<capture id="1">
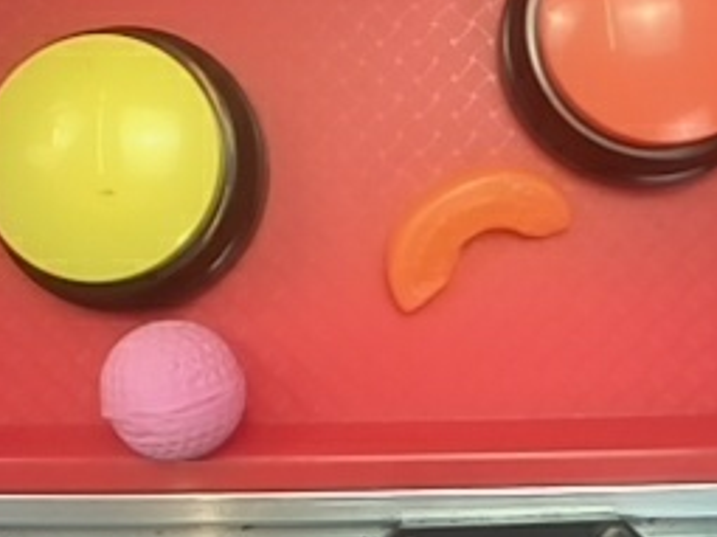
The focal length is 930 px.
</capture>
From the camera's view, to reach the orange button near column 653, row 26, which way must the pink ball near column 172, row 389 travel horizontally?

right

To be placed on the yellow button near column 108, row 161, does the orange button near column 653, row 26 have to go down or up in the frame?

down

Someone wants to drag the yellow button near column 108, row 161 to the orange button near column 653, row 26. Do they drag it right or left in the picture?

right

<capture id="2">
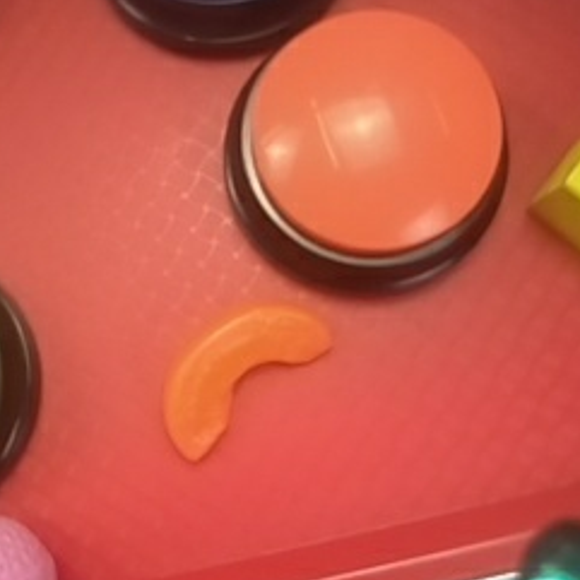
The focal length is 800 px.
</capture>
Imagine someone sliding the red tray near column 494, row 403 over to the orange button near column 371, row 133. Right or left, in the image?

left

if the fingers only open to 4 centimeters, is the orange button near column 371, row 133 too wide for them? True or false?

true

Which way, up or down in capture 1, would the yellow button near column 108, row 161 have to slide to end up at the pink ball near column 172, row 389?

down

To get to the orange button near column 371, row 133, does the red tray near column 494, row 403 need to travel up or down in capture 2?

up

